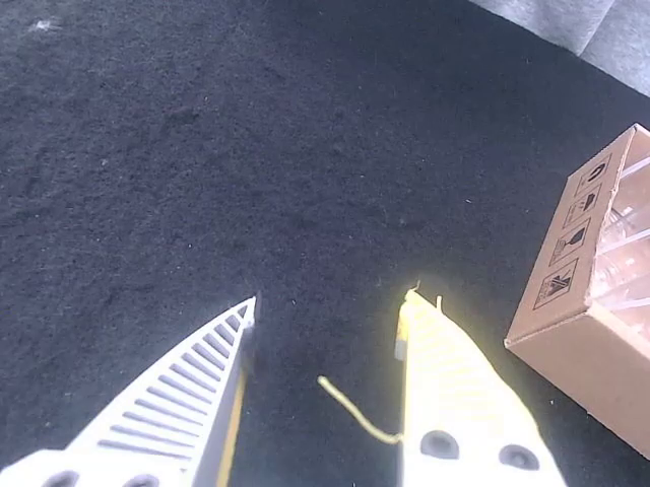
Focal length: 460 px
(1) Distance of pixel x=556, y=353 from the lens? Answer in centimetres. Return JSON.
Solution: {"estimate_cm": 20.1}
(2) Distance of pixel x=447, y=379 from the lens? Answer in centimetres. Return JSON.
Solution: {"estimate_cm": 9.9}
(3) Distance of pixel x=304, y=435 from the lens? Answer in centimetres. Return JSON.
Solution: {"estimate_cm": 17.7}
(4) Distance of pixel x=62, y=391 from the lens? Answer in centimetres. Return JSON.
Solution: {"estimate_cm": 16.0}
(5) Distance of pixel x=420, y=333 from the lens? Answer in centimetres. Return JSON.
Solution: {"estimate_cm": 12.1}
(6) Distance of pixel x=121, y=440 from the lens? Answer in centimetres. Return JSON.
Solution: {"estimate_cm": 8.0}
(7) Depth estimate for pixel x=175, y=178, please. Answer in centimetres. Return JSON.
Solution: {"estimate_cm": 21.6}
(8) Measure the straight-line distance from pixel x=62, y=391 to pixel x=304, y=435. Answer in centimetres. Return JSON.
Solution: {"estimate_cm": 8.8}
